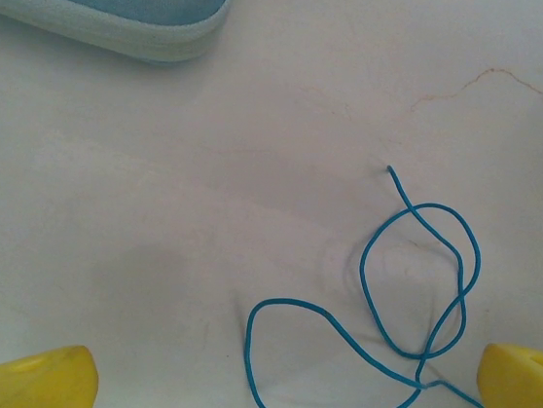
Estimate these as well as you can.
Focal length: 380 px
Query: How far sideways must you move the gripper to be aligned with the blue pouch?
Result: 40 millimetres to the left
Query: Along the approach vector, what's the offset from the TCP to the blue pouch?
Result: about 61 millimetres
